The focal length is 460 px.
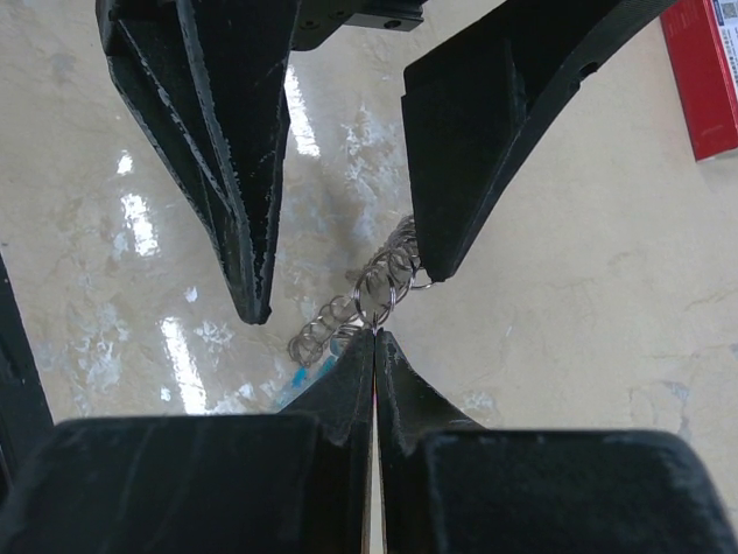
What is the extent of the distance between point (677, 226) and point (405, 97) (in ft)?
1.119

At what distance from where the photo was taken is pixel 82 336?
0.310 metres

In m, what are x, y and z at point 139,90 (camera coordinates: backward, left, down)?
(-0.120, 0.060, -0.048)

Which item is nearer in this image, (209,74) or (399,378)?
(209,74)

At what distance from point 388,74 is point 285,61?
30.4 centimetres

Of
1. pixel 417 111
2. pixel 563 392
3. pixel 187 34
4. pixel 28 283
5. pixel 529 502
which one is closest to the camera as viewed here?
pixel 529 502

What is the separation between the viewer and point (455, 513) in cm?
3.0

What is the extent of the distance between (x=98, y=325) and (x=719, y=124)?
50.2 centimetres

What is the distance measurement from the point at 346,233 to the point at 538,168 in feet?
0.549

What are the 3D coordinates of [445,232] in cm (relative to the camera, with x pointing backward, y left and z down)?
(-15.6, -2.6, -1.5)

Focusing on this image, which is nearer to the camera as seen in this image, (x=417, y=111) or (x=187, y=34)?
(x=187, y=34)

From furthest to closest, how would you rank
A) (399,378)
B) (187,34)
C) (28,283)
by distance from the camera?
1. (28,283)
2. (399,378)
3. (187,34)

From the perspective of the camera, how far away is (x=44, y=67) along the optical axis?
0.322 metres

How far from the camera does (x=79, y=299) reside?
312mm

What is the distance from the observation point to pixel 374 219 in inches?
13.70

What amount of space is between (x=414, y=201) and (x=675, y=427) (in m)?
0.348

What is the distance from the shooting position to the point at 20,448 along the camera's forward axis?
29.8 centimetres

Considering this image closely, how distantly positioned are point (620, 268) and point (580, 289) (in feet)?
0.139

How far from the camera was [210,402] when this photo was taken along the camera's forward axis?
0.318 meters

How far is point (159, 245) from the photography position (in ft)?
1.059

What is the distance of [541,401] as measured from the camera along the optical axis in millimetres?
354

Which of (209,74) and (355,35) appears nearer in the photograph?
(209,74)

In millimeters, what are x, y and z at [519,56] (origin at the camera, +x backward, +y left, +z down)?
(-121, -40, -59)
